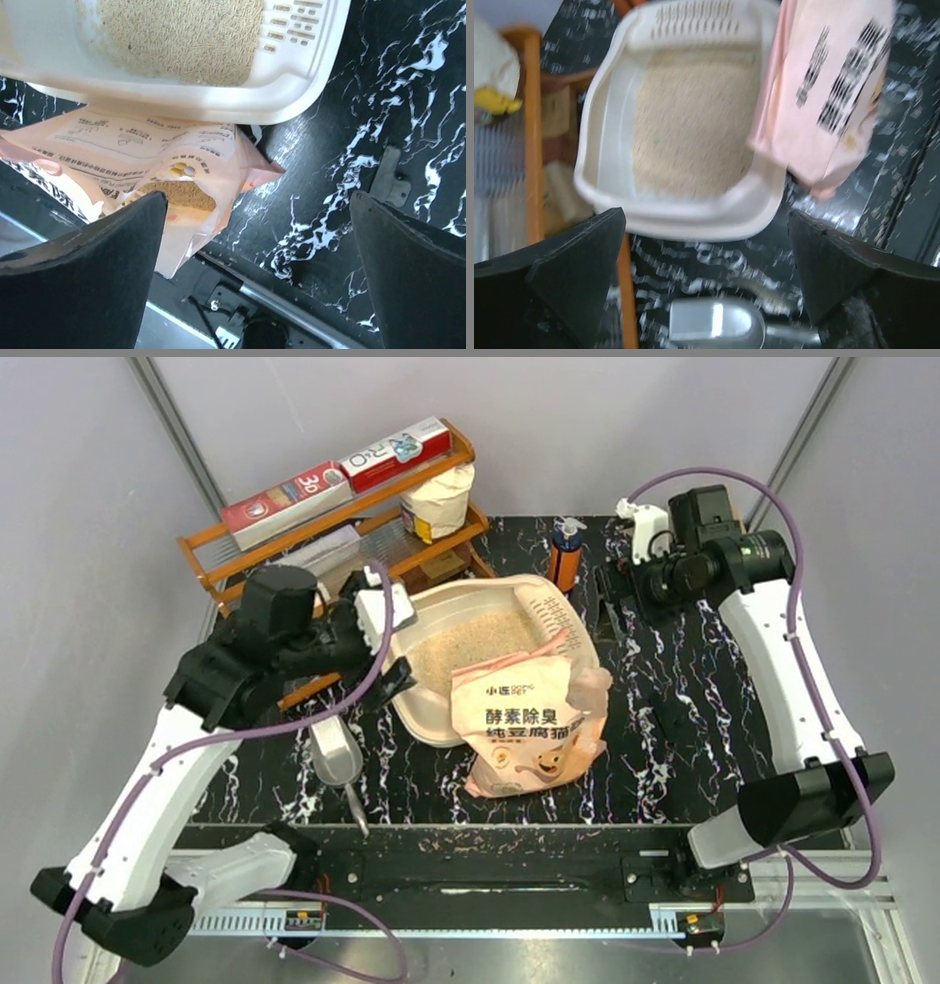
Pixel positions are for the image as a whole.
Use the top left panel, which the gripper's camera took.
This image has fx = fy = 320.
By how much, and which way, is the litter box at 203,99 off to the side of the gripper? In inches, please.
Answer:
About 2.1 inches left, I think.
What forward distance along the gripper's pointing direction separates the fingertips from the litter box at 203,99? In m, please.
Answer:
Estimated 0.148 meters.
